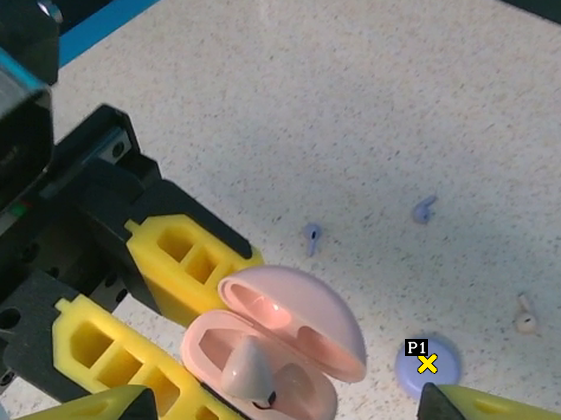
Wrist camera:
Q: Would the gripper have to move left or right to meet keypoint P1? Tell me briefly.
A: Easy: right.
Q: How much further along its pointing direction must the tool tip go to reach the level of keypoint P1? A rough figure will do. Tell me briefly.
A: About 210mm.
